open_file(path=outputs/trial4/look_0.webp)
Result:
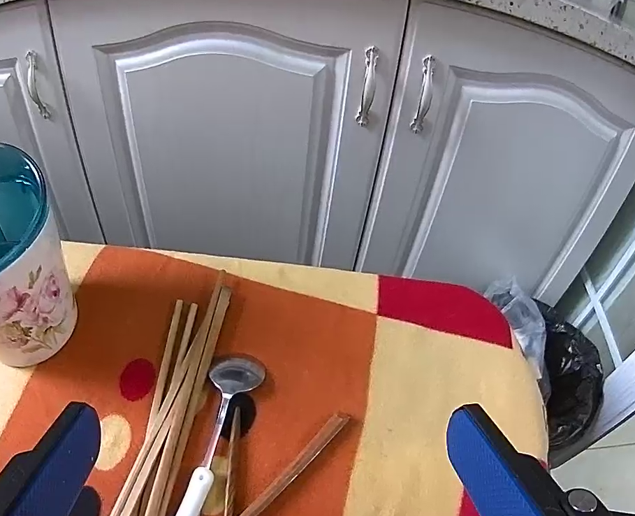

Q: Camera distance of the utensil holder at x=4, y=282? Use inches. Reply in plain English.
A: The range from the camera to the utensil holder at x=4, y=282 is 8.4 inches.
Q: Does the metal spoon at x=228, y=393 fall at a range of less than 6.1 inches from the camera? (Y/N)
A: N.
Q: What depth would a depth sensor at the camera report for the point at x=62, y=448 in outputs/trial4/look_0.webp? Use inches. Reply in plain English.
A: The z-distance from the camera to the point at x=62, y=448 in outputs/trial4/look_0.webp is 3.2 inches.
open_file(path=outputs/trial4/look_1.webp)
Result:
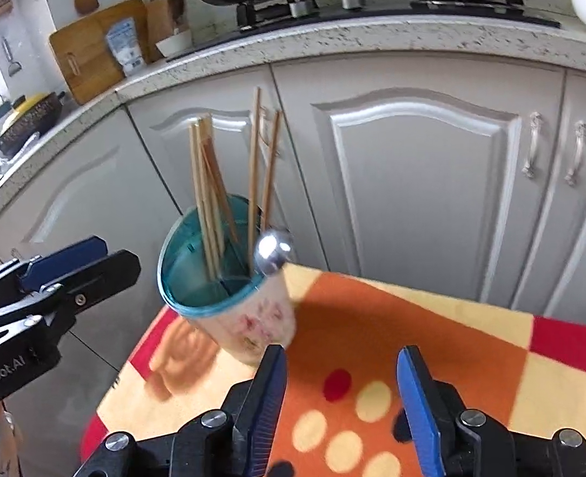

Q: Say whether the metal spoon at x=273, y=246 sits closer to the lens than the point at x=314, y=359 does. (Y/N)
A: Y.
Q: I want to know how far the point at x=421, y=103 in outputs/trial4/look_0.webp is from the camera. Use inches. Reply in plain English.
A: In camera coordinates, the point at x=421, y=103 in outputs/trial4/look_0.webp has a depth of 19.7 inches.
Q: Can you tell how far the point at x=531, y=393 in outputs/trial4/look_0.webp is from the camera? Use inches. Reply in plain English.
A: Measured from the camera, the point at x=531, y=393 in outputs/trial4/look_0.webp is 12.5 inches away.
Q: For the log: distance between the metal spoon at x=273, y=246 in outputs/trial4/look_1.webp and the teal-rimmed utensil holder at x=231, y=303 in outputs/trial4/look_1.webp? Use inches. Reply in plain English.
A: The metal spoon at x=273, y=246 in outputs/trial4/look_1.webp and the teal-rimmed utensil holder at x=231, y=303 in outputs/trial4/look_1.webp sit about 2.2 inches from each other.
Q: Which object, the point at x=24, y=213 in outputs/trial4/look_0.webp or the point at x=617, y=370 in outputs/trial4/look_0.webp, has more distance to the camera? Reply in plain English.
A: In terms of distance to the camera, between the point at x=24, y=213 in outputs/trial4/look_0.webp and the point at x=617, y=370 in outputs/trial4/look_0.webp the larger belongs to the point at x=617, y=370 in outputs/trial4/look_0.webp.
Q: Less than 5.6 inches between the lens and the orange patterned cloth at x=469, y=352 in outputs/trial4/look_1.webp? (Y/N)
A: N.
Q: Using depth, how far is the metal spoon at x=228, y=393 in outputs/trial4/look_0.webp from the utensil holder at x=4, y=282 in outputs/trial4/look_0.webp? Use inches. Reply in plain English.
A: The segment joining the metal spoon at x=228, y=393 in outputs/trial4/look_0.webp and the utensil holder at x=4, y=282 in outputs/trial4/look_0.webp has a length of 6.7 inches.
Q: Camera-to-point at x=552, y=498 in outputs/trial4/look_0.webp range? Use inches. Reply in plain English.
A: The range from the camera to the point at x=552, y=498 in outputs/trial4/look_0.webp is 2.7 inches.
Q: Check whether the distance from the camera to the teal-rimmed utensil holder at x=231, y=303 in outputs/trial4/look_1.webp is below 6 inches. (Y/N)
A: N.
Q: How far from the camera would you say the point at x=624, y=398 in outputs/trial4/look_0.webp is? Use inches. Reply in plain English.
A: The estimated depth of the point at x=624, y=398 in outputs/trial4/look_0.webp from the camera is 22.4 inches.
